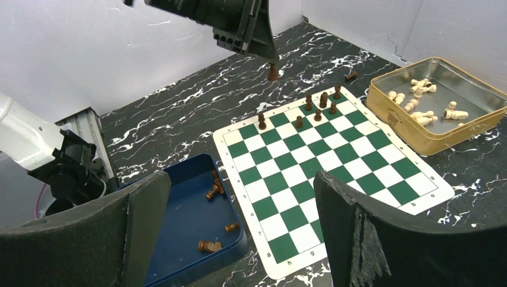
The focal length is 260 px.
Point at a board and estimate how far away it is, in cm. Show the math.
Pixel: (347, 144)
Opposite edges: (241, 208), (395, 135)
Size in pixels = √((395 - 241)² + (208 - 135)²) = 170 px
Physical size ≈ 33.1 cm
Depth = focal length × physical size / size in pixels = 260 × 33.1 / 170 = 50.6 cm
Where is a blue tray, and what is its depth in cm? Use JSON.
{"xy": [198, 217], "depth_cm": 45.2}
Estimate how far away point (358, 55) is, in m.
0.701
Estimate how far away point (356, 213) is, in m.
0.091
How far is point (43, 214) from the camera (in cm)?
50.9
